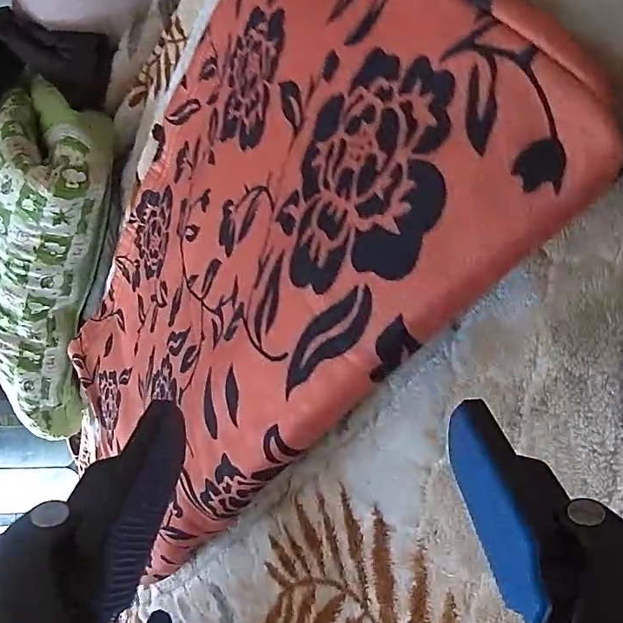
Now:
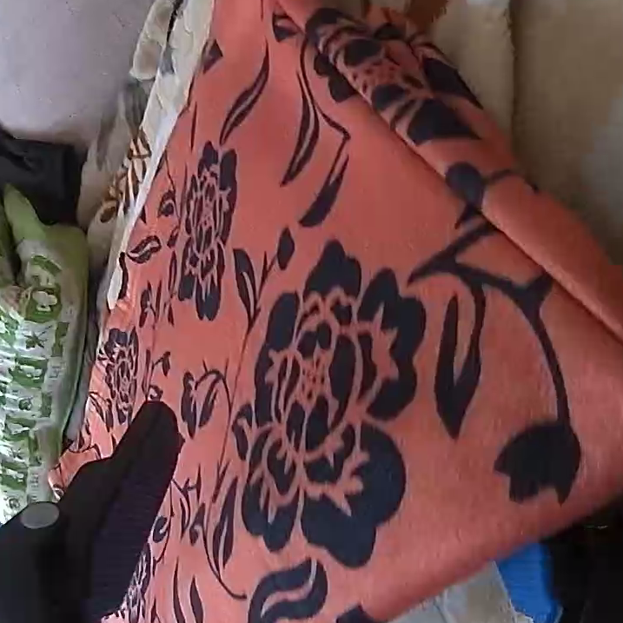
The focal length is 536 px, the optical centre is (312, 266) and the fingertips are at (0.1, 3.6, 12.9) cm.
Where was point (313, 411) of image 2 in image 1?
[362, 167]
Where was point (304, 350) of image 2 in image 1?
[351, 130]
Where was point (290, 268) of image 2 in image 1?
[336, 78]
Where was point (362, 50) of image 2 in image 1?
out of view
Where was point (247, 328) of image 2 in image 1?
[292, 139]
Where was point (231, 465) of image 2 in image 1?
[276, 247]
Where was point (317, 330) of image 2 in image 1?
[362, 112]
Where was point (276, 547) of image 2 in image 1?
[324, 288]
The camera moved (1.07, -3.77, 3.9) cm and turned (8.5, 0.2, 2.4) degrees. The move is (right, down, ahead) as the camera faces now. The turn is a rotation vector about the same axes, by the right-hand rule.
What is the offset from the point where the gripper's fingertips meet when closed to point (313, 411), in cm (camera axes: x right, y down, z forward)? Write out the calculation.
Match in image 1: (362, 167)
Lens distortion: small
Corrected for the turn = (362, 167) rotated by (-8.5, -0.2, -2.4) degrees = (357, 246)
Disparity in y = 246 - 411 = -165 px
Pixels from centre = 246 - 266 = -20 px
Depth = (focal length * move down - pixels from centre * move ahead) / disparity = (536 * (-3.77) - (-20) * 3.9) / (-165) = (-2020.72 - (-78)) / (-165) = -1942.72 / (-165) = 11.8 cm
Right of the camera = (x - centre x) * depth / focal length = (313 - 312) * 11.8 / 536 = 0.0 cm
Down from the camera = (y - centre y) * depth / focal length = (411 - 266) * 11.8 / 536 = 3.2 cm
Offset = (right, down, depth) - fingertips = (0.0, 3.2, 11.8) - (0.1, 3.6, 12.9) = (-0.1, -0.4, -1.1) cm
Between the fingers? yes
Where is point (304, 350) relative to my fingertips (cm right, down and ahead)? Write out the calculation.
Match in image 1: (351, 130)
Lens distortion: small
Corrected for the turn = (351, 130) rotated by (-8.5, -0.2, -2.4) degrees = (344, 211)
Disparity in y = 211 - 350 = -139 px
Pixels from centre = 211 - 266 = -55 px
Depth = (focal length * move down - pixels from centre * move ahead) / disparity = (536 * (-3.77) - (-55) * 3.9) / (-139) = (-2020.72 - (-214.5)) / (-139) = -1806.22 / (-139) = 13.0 cm
Right of the camera = (x - centre x) * depth / focal length = (304 - 312) * 13.0 / 536 = -0.2 cm
Down from the camera = (y - centre y) * depth / focal length = (350 - 266) * 13.0 / 536 = 2.0 cm
Offset = (right, down, depth) - fingertips = (-0.2, 2.0, 13.0) - (0.1, 3.6, 12.9) = (-0.3, -1.6, 0.1) cm
Between the fingers? maybe
